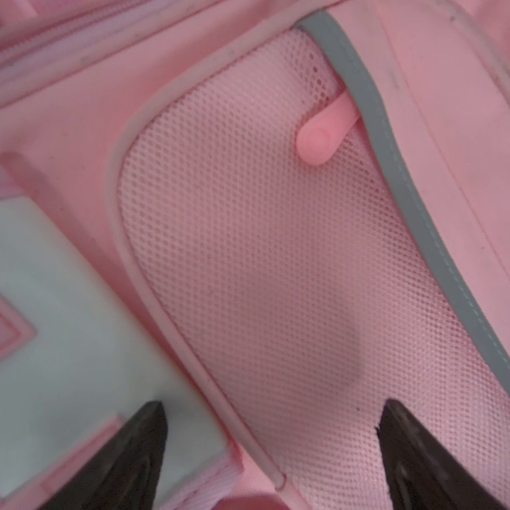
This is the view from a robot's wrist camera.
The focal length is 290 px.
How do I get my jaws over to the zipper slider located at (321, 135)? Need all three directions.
right by 0.017 m, up by 0.077 m, forward by 0.044 m

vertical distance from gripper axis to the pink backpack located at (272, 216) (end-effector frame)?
up by 0.053 m

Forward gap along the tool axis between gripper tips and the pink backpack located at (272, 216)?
approx. 0.035 m

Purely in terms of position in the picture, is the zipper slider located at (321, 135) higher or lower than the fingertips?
higher

